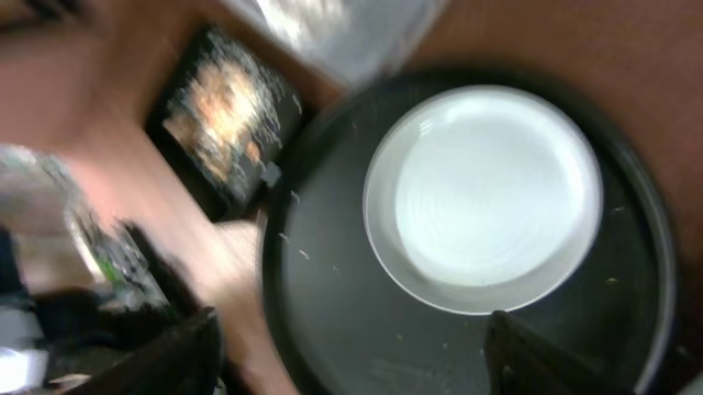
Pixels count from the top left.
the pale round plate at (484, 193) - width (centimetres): 19
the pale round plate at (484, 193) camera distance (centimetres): 30
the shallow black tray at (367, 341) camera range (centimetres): 34
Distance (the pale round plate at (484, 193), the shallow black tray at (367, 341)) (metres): 0.18
